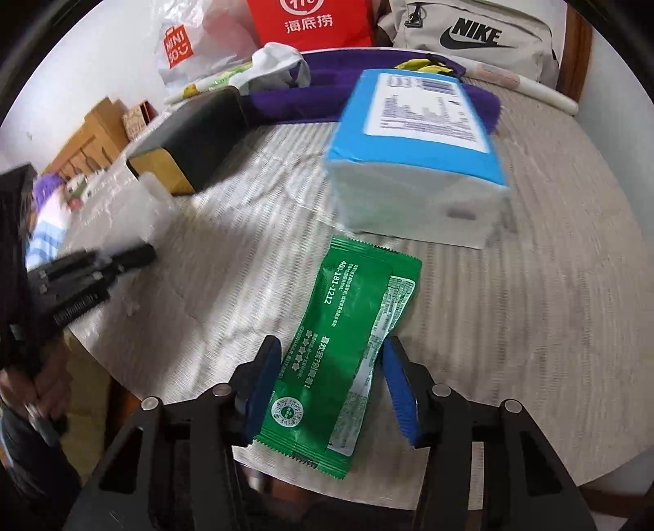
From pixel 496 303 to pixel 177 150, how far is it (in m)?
0.258

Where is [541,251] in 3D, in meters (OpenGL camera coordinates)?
(0.147, 0.018, -0.131)

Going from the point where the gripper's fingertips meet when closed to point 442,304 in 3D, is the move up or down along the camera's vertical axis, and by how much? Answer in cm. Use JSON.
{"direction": "up", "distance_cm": 2.1}

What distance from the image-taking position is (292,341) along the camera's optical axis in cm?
12.6

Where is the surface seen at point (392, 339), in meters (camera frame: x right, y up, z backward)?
(0.029, -0.029, -0.114)

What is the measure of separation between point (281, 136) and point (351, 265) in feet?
0.580

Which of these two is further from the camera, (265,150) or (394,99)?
(265,150)

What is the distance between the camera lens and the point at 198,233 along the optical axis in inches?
7.07

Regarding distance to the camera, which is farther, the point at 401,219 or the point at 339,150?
the point at 401,219

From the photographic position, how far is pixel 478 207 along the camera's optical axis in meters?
0.105

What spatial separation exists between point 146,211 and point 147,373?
0.138 m

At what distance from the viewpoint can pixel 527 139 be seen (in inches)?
7.51

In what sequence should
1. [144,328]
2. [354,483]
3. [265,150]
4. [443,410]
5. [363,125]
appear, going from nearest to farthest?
1. [443,410]
2. [354,483]
3. [363,125]
4. [144,328]
5. [265,150]

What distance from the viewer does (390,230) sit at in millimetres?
142

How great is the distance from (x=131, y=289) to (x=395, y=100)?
0.248 metres

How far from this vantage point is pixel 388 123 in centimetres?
11.3

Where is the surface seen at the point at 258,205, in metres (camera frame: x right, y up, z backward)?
(-0.056, 0.055, -0.181)

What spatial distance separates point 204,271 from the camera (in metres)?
0.161

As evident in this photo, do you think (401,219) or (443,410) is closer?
(443,410)

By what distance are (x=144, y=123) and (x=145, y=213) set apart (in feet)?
2.708

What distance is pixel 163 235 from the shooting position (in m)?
0.188

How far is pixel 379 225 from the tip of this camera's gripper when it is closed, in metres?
0.072

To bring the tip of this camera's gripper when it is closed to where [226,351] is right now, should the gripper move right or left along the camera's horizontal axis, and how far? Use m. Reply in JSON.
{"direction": "left", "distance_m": 0.063}

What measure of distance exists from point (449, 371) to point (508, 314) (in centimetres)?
5.0

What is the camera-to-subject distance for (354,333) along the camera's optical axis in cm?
12.3

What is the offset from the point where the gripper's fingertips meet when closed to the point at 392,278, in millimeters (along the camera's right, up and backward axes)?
(31, 36, -4)

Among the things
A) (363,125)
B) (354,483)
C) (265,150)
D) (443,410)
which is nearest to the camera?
(443,410)
